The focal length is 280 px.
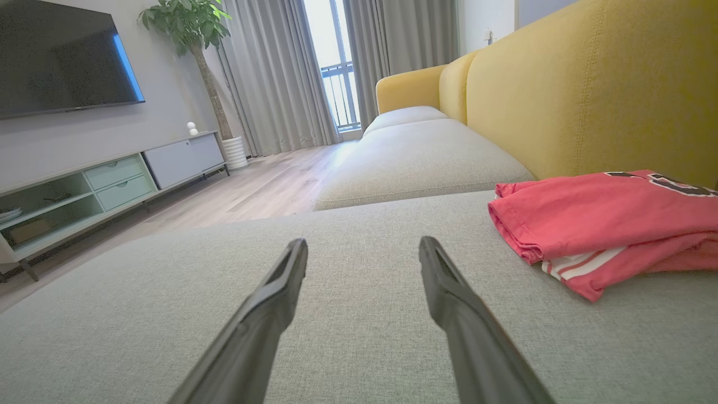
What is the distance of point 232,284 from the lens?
1.053 feet

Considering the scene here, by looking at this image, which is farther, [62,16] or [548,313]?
[62,16]

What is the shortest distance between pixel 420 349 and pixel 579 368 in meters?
0.104

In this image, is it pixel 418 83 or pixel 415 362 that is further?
pixel 418 83

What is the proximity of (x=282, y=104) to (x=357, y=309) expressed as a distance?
13.101 ft

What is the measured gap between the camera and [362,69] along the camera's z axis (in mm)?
3393

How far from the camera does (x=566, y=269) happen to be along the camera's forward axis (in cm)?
23.0

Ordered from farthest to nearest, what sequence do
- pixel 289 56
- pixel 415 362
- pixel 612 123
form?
1. pixel 289 56
2. pixel 612 123
3. pixel 415 362

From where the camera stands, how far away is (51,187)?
1.582 m

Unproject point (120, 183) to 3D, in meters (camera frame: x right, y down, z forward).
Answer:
(-1.673, -0.281, 1.876)

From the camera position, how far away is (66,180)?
63.76 inches

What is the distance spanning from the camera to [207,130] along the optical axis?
3.172 m

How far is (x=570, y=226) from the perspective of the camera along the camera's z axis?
0.248 meters

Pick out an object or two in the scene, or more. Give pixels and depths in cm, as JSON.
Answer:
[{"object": "TV stand", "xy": [106, 179], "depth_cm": 178.2}]

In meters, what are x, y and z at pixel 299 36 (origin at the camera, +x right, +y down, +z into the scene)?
(-0.738, -2.292, 3.328)

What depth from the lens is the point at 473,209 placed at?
1.280 feet

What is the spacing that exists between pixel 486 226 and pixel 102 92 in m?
2.907

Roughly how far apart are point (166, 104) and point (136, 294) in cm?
311.3
